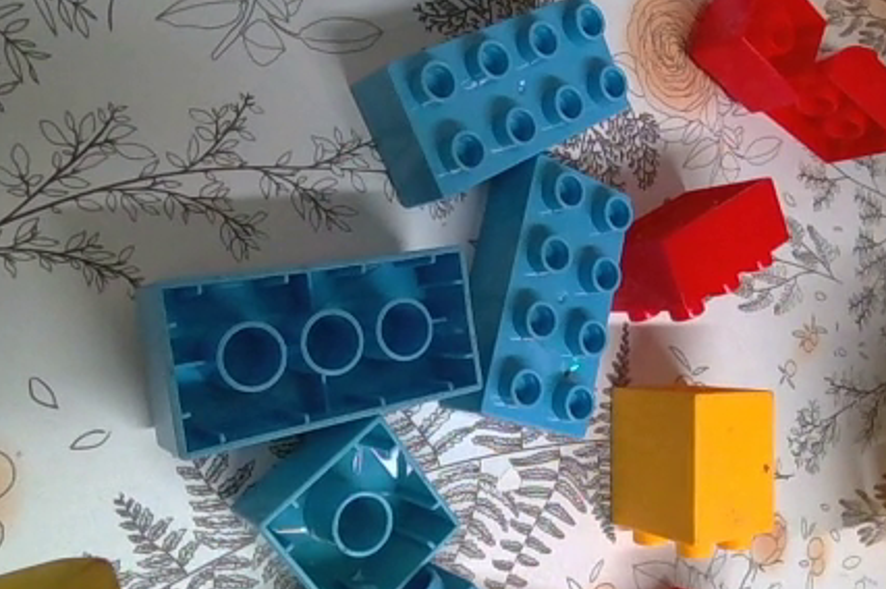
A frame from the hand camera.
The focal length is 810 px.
Seen from behind a backlit sign showing this photo, does the long blue brick at <457, 110> appear to the left or right of the orange-yellow brick at <694, 446>?

right

If the orange-yellow brick at <694, 446> slid steadily leftward across the picture while the long blue brick at <457, 110> stayed put, would their side-to-side gap shrink at first?

yes

